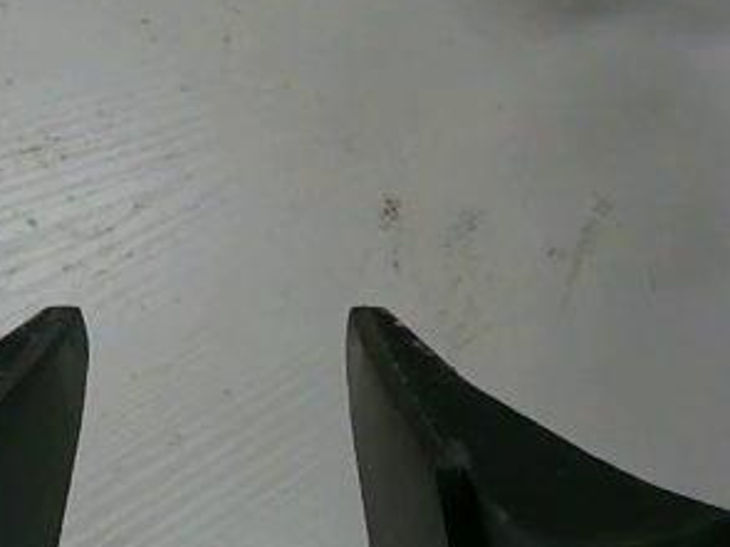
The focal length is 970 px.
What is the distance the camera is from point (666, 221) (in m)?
0.391

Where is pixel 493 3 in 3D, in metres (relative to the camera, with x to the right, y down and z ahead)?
(0.048, -0.102, 0.369)

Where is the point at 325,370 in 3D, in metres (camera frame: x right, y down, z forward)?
(-0.012, 0.028, 0.287)

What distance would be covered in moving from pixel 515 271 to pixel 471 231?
2.2 centimetres

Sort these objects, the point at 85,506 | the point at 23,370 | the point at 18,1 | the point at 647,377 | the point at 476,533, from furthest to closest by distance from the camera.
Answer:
the point at 647,377 → the point at 18,1 → the point at 85,506 → the point at 23,370 → the point at 476,533

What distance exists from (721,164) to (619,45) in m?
0.066

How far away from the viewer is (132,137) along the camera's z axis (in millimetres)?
270

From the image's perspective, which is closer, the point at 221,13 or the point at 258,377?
the point at 258,377

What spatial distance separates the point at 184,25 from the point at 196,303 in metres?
0.087

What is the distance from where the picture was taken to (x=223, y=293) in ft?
0.899

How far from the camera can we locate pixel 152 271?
26.3 centimetres

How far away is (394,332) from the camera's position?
129 mm

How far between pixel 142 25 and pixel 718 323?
0.814 ft

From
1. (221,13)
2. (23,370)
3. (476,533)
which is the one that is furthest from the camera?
(221,13)

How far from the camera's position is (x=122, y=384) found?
250mm

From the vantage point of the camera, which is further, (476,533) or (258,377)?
(258,377)

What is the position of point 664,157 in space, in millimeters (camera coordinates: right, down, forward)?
(118, -47, 401)

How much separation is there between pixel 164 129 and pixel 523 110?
14.6cm

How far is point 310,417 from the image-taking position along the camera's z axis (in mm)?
280

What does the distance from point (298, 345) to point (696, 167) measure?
20.9 cm

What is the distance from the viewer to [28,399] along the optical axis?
0.112 m

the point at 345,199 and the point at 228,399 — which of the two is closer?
the point at 228,399

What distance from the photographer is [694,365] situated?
14.85 inches
